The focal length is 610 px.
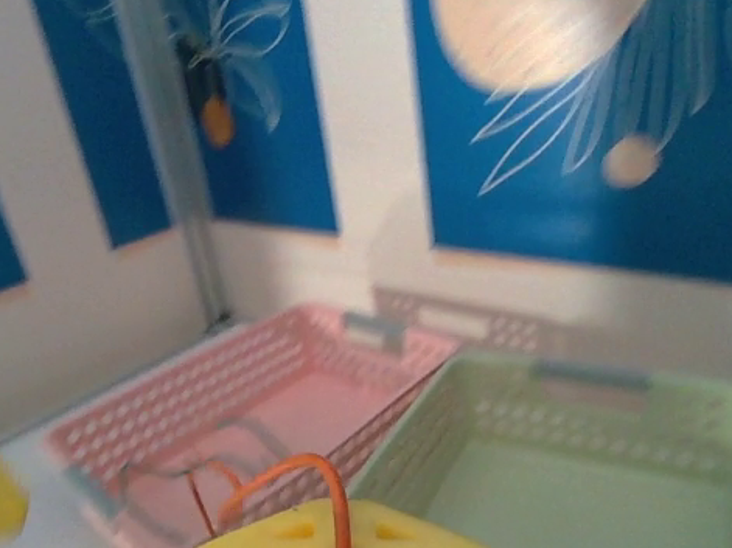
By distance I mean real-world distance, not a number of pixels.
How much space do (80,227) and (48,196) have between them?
0.05 m

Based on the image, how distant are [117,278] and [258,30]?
364mm

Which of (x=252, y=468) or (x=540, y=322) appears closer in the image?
(x=252, y=468)

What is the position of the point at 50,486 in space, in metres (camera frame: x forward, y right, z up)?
(0.530, -0.288, -0.194)

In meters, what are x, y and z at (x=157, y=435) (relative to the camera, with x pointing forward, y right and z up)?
(0.529, -0.186, -0.144)

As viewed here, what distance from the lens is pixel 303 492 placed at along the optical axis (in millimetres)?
393

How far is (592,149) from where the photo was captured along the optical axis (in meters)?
0.47

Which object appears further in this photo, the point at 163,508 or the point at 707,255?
the point at 163,508

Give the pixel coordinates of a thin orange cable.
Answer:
[341, 522]

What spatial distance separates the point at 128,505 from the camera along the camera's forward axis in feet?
1.59

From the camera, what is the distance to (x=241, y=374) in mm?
591

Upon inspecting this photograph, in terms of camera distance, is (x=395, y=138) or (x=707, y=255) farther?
(x=395, y=138)

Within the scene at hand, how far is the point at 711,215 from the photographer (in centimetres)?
43.6

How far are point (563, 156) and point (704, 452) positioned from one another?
0.24m

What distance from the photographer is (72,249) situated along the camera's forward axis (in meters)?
0.74

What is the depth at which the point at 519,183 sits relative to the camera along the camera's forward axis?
0.53 meters

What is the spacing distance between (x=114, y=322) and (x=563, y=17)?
636 millimetres

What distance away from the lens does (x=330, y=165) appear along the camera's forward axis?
26.11 inches
